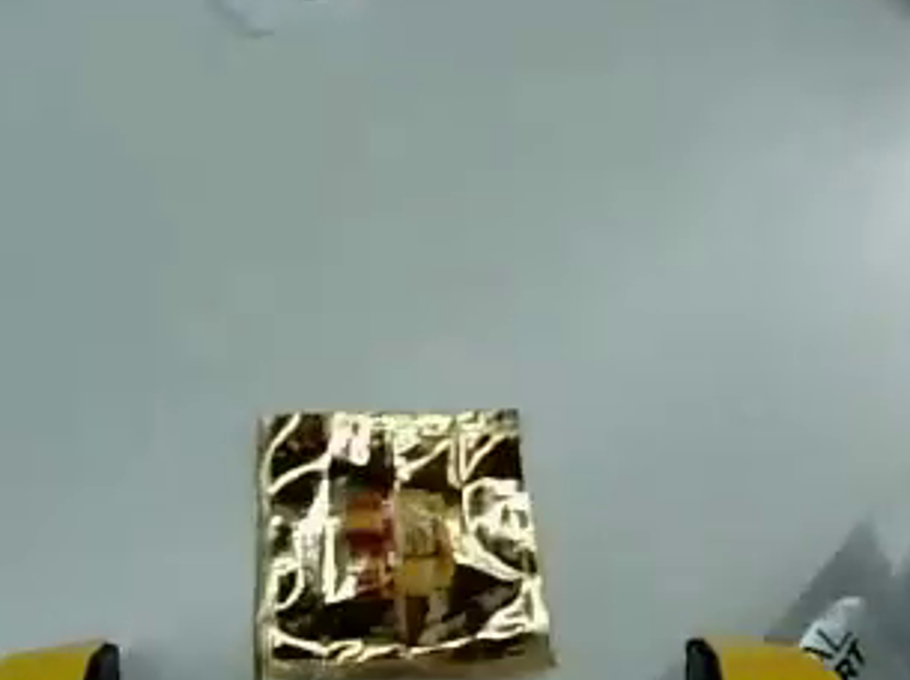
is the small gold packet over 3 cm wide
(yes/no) Yes.
